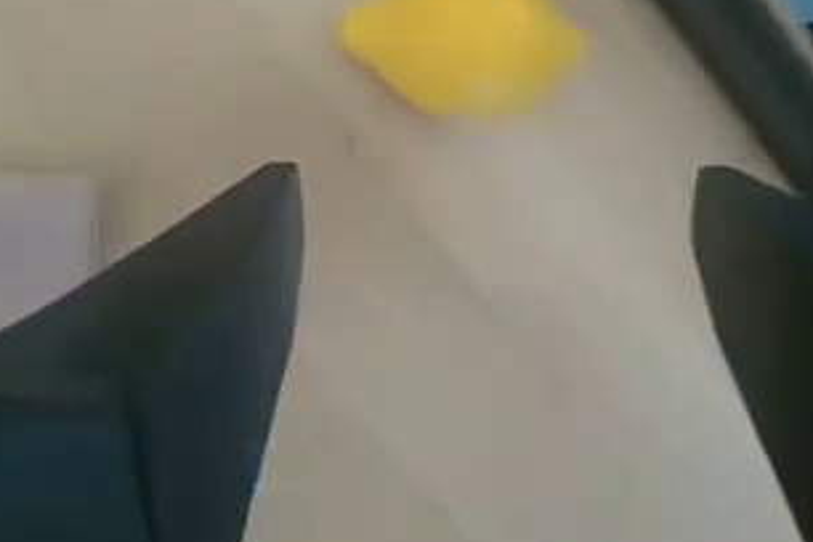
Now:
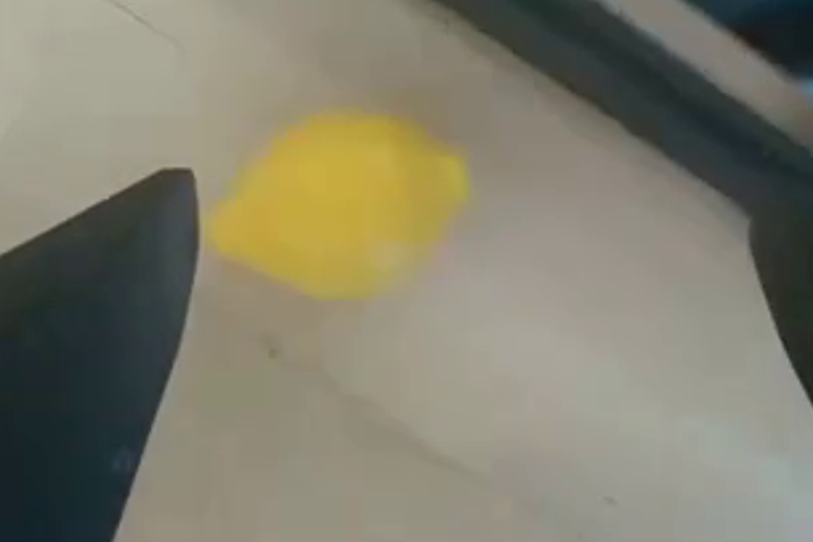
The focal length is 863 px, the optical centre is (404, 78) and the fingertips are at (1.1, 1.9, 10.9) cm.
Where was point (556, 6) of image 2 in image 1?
out of view
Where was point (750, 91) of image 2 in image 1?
[805, 46]
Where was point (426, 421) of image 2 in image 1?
[468, 248]
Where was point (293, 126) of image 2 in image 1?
out of view
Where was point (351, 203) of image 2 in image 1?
[473, 41]
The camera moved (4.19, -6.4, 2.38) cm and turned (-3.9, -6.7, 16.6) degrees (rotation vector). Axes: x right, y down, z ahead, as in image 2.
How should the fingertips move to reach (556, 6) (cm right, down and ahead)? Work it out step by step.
Match in image 1: out of view, so can't triangulate
Depth ≈ 22.2 cm
Right of the camera = (x - centre x) * depth / focal length = (556 - 404) * 22.2 / 863 = 3.9 cm
Down from the camera = (y - centre y) * depth / focal length = (6 - 78) * 22.2 / 863 = -1.9 cm
Offset = (right, down, depth) - fingertips = (3.9, -1.9, 22.2) - (1.1, 1.9, 10.9) = (2.8, -3.8, 11.3) cm
Between the fingers? no
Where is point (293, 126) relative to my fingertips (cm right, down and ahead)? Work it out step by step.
Match in image 1: out of view, so can't triangulate
Depth ≈ 22.6 cm
Right of the camera = (x - centre x) * depth / focal length = (293 - 404) * 22.6 / 863 = -2.9 cm
Down from the camera = (y - centre y) * depth / focal length = (126 - 78) * 22.6 / 863 = 1.3 cm
Offset = (right, down, depth) - fingertips = (-2.9, 1.3, 22.6) - (1.1, 1.9, 10.9) = (-4.0, -0.6, 11.7) cm
Between the fingers? no
